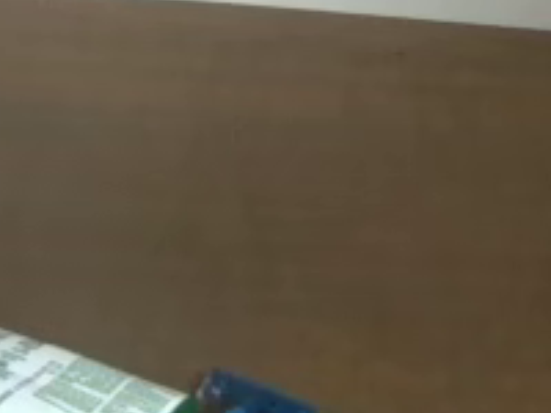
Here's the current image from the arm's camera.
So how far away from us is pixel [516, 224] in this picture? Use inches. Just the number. 17.0
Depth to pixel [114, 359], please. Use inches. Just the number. 13.2
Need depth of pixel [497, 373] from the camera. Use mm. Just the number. 348
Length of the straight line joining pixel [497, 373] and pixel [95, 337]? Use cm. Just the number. 15.3
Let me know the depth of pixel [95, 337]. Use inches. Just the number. 13.6
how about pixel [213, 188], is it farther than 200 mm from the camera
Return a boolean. True
